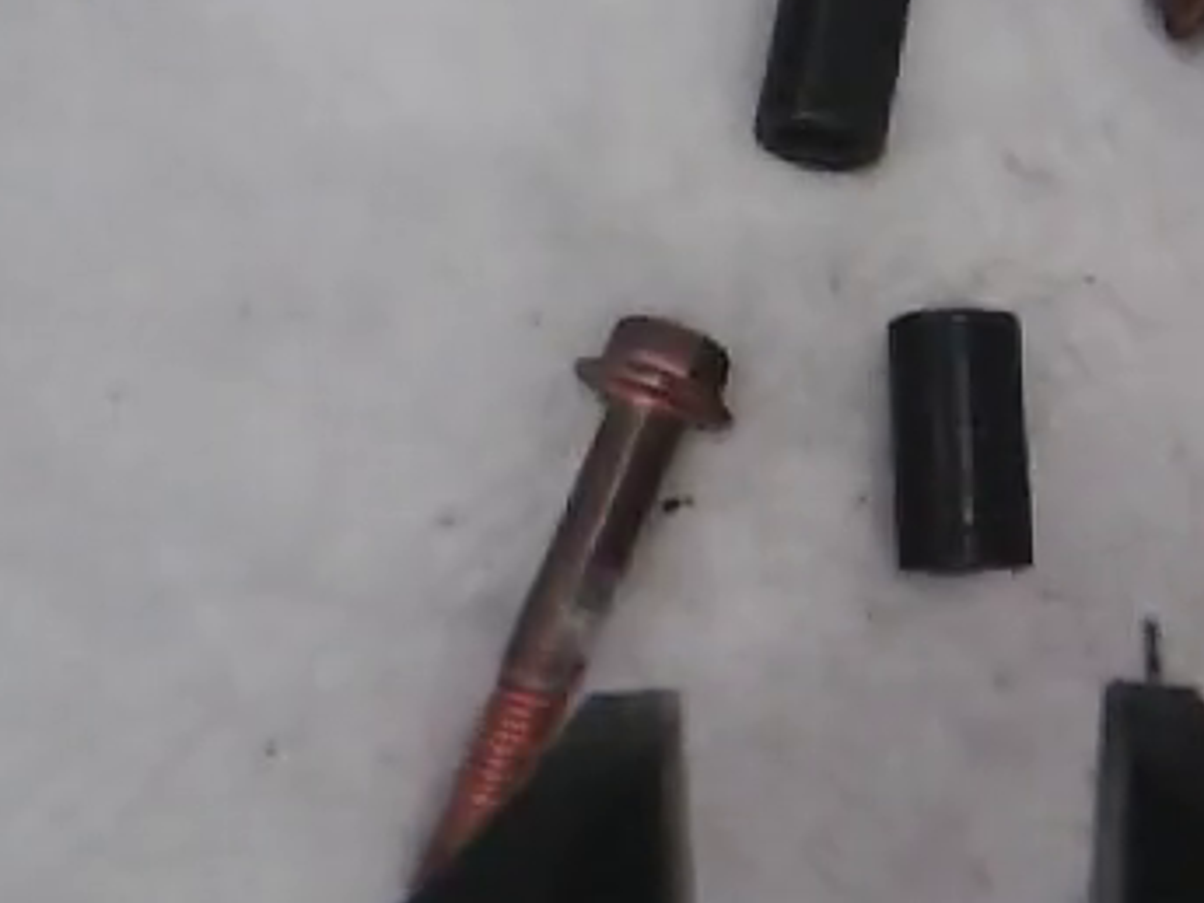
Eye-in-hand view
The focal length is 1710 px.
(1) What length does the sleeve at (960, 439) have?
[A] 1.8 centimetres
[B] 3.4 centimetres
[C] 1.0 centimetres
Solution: [B] 3.4 centimetres
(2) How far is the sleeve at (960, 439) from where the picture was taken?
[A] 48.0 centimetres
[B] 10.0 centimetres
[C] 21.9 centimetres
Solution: [C] 21.9 centimetres
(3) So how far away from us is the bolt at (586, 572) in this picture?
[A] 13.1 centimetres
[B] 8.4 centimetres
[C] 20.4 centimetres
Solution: [C] 20.4 centimetres
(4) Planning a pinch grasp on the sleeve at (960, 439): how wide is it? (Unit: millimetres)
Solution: 17 millimetres.
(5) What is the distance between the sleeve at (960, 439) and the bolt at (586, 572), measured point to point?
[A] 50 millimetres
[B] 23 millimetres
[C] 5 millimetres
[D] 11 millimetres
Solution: [A] 50 millimetres
